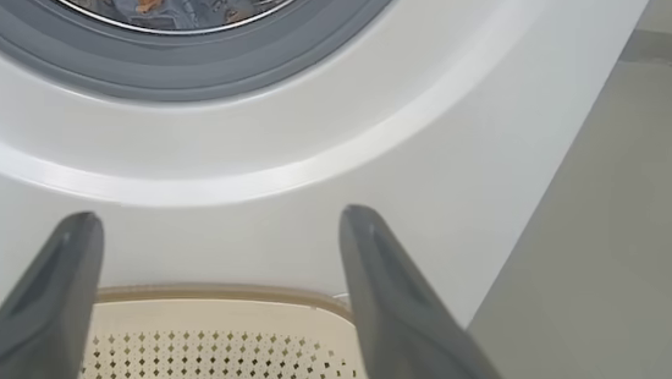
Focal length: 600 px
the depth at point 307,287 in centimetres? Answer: 49.4
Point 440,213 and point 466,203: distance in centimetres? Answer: 1.9
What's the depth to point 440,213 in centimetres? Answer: 45.7
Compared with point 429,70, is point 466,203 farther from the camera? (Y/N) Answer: Y
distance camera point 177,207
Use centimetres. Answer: 41.5
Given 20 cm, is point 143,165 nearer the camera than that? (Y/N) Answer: N
